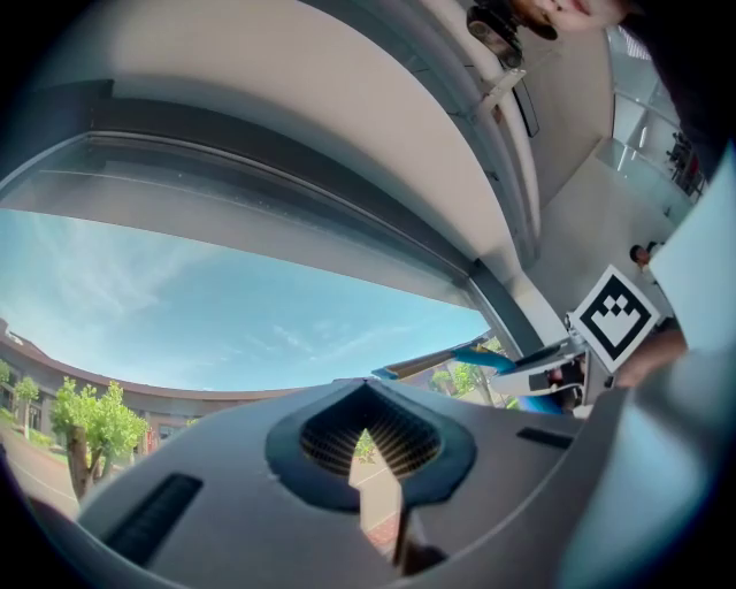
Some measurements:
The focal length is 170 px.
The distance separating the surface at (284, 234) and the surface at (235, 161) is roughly 24.3 cm.
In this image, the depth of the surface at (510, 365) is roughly 16.6 cm.
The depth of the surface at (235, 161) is 26.4 cm.
